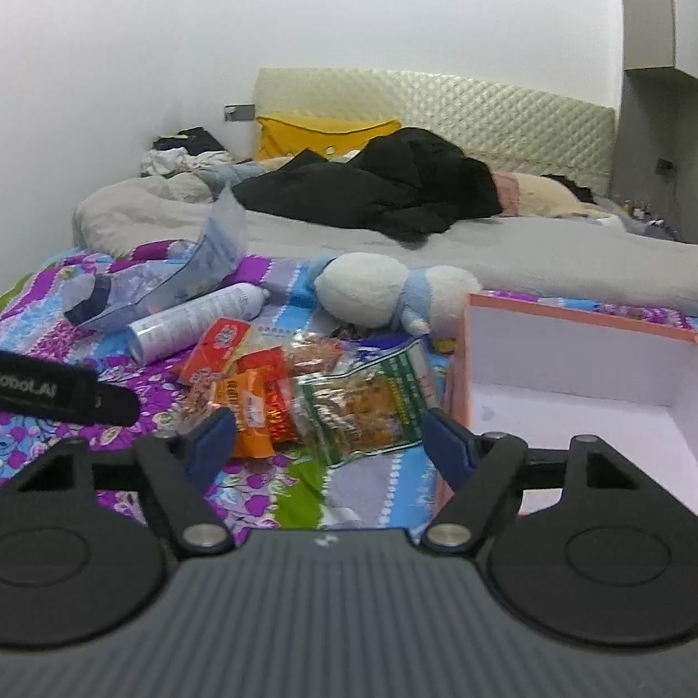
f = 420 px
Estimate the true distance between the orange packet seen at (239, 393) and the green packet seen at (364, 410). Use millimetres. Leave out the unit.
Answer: 125
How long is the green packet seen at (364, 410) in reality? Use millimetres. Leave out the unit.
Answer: 142
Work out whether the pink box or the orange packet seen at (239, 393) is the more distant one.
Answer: pink box
